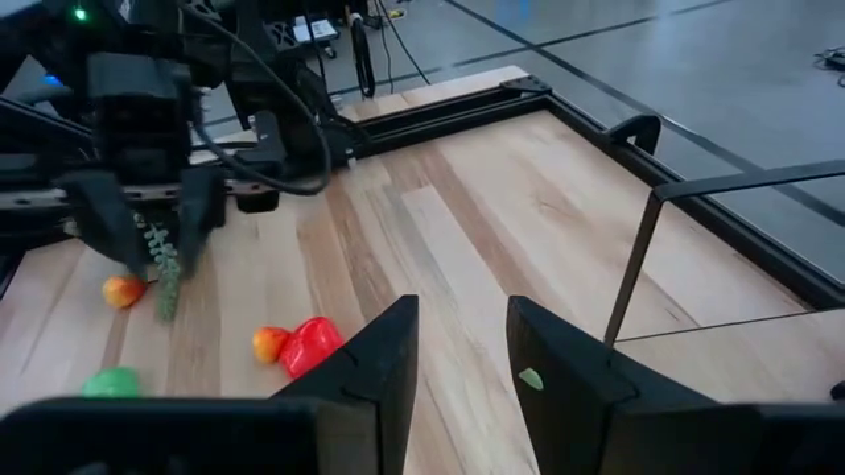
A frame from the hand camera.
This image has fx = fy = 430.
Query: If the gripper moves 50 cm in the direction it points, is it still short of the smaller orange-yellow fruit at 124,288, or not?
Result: no
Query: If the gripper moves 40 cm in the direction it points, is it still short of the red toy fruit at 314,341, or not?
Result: no
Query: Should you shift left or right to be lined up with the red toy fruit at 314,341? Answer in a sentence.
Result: Relative to my fingers, the red toy fruit at 314,341 is on my left.
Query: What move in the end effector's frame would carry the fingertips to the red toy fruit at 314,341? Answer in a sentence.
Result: In the gripper's own frame, the offset from the fingertips to the red toy fruit at 314,341 is 10.1 cm left, 14.9 cm down and 20.8 cm forward.
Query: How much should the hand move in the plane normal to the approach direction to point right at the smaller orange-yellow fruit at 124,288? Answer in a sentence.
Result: Aligning the claw with the smaller orange-yellow fruit at 124,288 in the gripper frame takes 31.3 cm left and 14.2 cm down.
